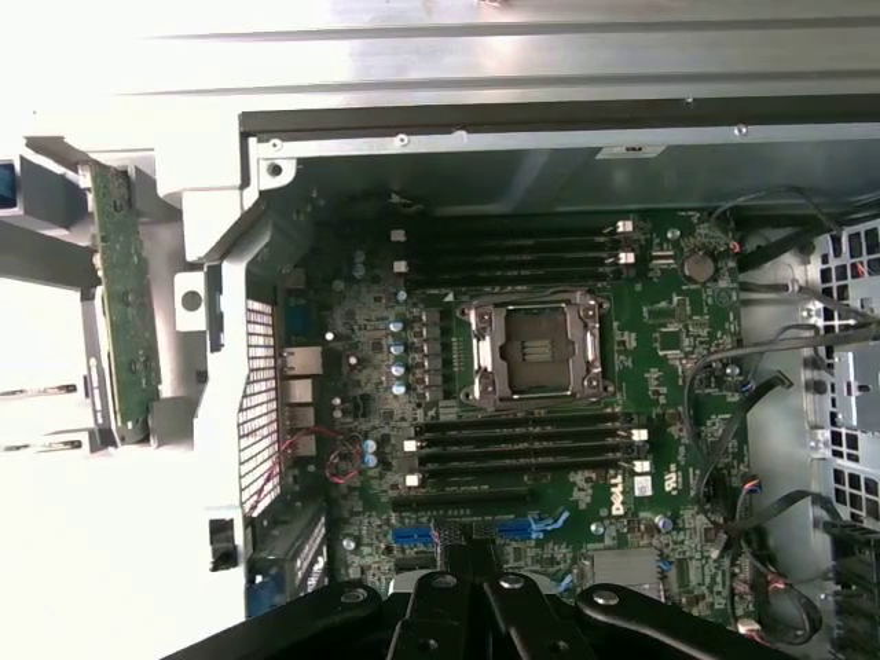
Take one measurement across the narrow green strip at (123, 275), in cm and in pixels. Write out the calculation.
Physical size ≈ 16.3 cm
Opposite edges: (111, 166), (142, 441)
Size in pixels = sqrt((142 - 111)^2 + (441 - 166)^2) = 277 px
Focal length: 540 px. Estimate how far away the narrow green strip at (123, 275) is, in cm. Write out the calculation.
Distance from the camera = focal length * physical size / size in pixels = 540 * 16.3 / 277 = 31.8 cm
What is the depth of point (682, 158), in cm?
26.7
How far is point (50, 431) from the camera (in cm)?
36.2
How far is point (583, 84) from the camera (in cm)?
38.8
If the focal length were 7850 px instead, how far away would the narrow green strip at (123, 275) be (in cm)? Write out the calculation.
Distance from the camera = focal length * physical size / size in pixels = 7850 * 16.3 / 277 = 461.9 cm
